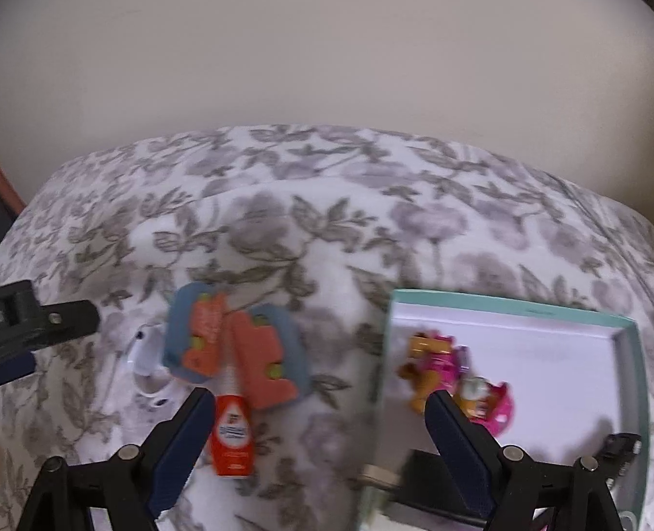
Query: How much further from the camera does the point at (x=218, y=287) appear to be than the teal-rimmed tray at (x=497, y=302)?
Result: around 57 millimetres
Query: Distance of the point at (x=257, y=471) from the lens?
Result: around 150 millimetres
Query: How much is the distance from the point at (x=257, y=471) to the teal-rimmed tray at (x=497, y=302)?
Result: around 191 millimetres
Query: which one is more distant the point at (x=439, y=234) or the point at (x=217, y=307)
Result: the point at (x=439, y=234)
Query: For this image, determine the depth of the point at (x=530, y=439).
Result: around 139 millimetres
Query: Could you estimate how far the point at (x=98, y=454) is from the camera?
Result: around 151 millimetres
Query: For this image, determine the depth of the point at (x=98, y=437).
Result: around 159 millimetres
